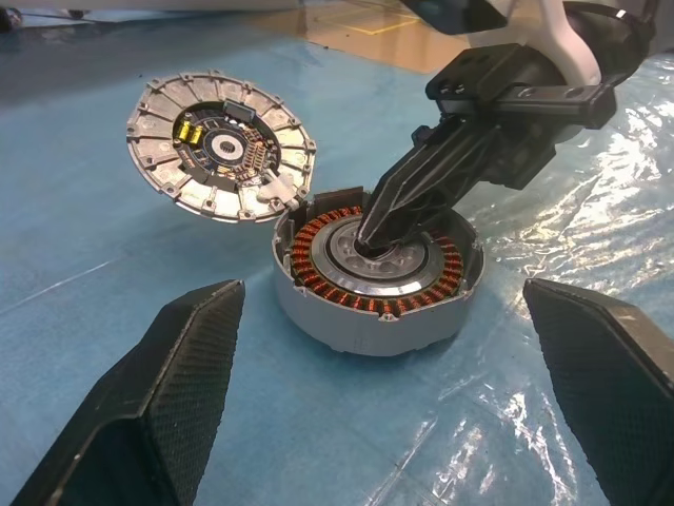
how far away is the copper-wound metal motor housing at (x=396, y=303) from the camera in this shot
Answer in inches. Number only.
6.5
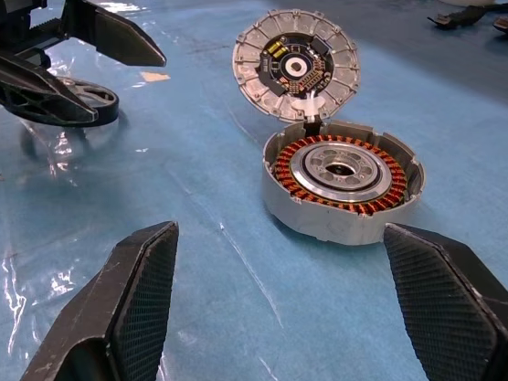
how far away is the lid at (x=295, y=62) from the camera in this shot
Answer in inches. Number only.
9.9
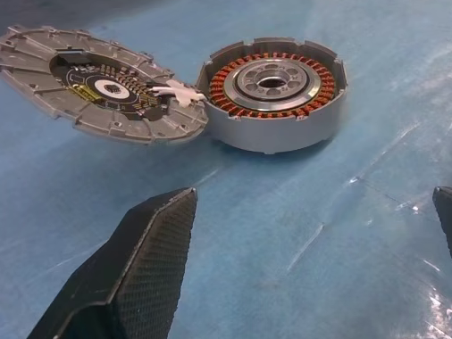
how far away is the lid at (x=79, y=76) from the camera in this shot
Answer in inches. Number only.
6.3
